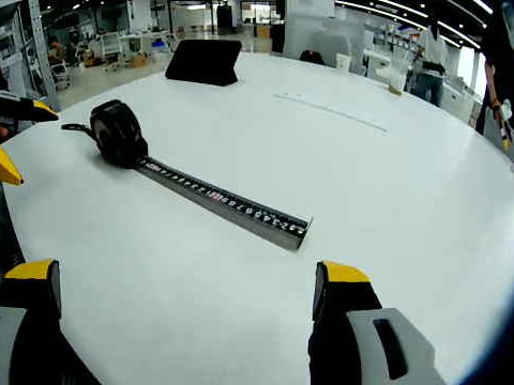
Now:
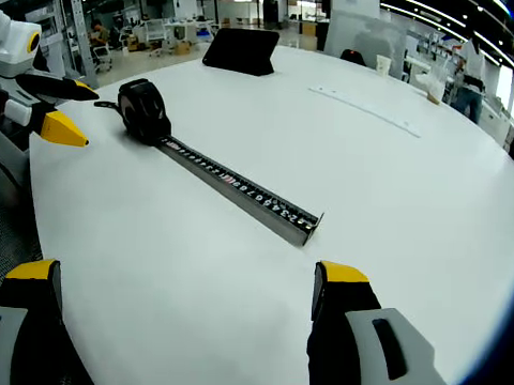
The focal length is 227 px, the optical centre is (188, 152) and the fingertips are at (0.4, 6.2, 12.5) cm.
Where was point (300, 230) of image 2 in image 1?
[293, 236]
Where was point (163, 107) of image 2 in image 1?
[138, 128]
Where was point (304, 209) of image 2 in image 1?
[293, 216]
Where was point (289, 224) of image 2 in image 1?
[281, 231]
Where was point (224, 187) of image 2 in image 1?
[211, 204]
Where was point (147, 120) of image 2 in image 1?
[123, 142]
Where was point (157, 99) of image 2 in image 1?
[133, 121]
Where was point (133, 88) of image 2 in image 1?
[107, 111]
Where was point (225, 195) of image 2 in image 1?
[213, 210]
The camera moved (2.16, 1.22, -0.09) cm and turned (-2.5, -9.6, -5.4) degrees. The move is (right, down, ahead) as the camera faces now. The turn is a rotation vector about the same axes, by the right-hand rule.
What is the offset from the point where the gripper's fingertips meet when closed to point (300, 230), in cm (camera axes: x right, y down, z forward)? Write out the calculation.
Same point in image 1: (293, 236)
Lens distortion: large, but it mostly cancels out here
With the camera's turn undone = (293, 236) rotated by (2.5, 9.6, 5.4) degrees = (332, 244)
Shift in x = 332 - 300 = 32 px
Pixels from centre = 332 - 188 = 144 px
Depth = (focal length * move right - pixels from centre * move ahead) / shift = (227 * 2.16 - 144 * (-0.09)) / 32 = (490.32 - (-12.96)) / 32 = 503.28 / 32 = 15.7 cm
Right of the camera ≈ 8.8 cm
Down from the camera ≈ 6.2 cm
From the fingertips = (right, down, depth) - fingertips = (8.8, 6.2, 15.7) - (0.4, 6.2, 12.5) = (8.4, 0.0, 3.2) cm
Is that point where the fingertips would close? no
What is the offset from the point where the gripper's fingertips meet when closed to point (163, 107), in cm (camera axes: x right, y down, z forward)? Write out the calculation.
Same point in image 1: (138, 128)
Lens distortion: small
With the camera's turn undone = (138, 128) rotated by (2.5, 9.6, 5.4) degrees = (179, 116)
Shift in x = 179 - 163 = 16 px
Pixels from centre = 179 - 188 = -9 px
Depth = (focal length * move right - pixels from centre * move ahead) / shift = (227 * 2.16 - (-9) * (-0.09)) / 16 = (490.32 - 0.81) / 16 = 489.51 / 16 = 30.6 cm
Right of the camera ≈ -3.5 cm
Down from the camera ≈ -6.2 cm
From the fingertips = (right, down, depth) - fingertips = (-3.5, -6.2, 30.6) - (0.4, 6.2, 12.5) = (-3.9, -12.4, 18.1) cm
Is that point where the fingertips would close? no
